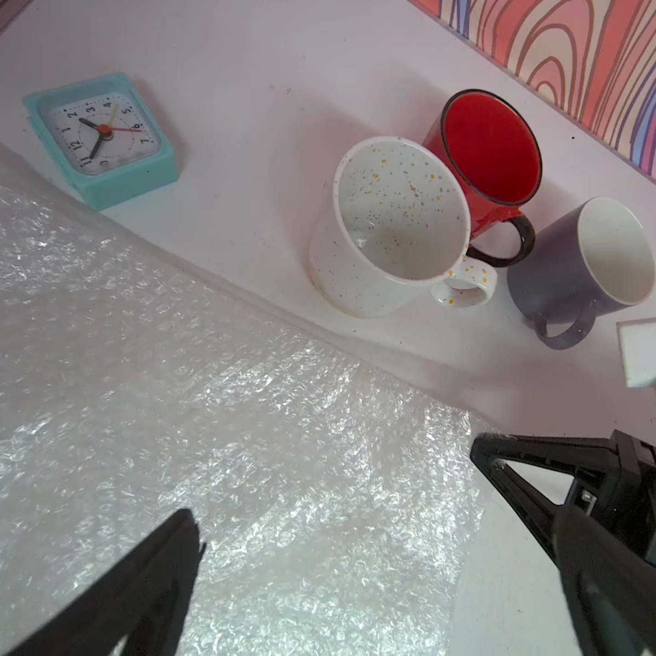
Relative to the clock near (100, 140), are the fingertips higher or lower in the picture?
Lower.
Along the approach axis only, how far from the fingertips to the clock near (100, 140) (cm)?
~18.5 centimeters.
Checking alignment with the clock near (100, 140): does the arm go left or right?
Left.
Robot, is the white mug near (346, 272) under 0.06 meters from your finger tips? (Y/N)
N.
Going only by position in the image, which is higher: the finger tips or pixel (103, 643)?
The finger tips.
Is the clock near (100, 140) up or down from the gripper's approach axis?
Up.
